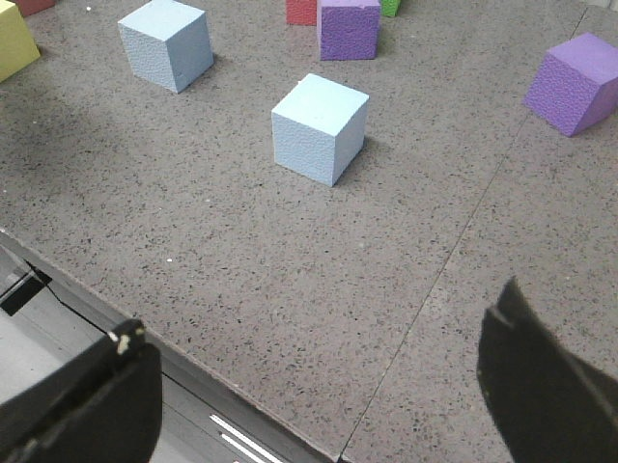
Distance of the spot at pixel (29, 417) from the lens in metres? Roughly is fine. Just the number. 0.07
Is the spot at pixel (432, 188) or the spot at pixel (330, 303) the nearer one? spot at pixel (330, 303)
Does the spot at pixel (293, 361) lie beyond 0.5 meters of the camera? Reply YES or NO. NO
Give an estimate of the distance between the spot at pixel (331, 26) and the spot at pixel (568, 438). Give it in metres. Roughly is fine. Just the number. 0.48
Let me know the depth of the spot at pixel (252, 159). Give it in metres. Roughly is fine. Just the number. 0.43
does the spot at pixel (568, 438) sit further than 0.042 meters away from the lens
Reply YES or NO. YES
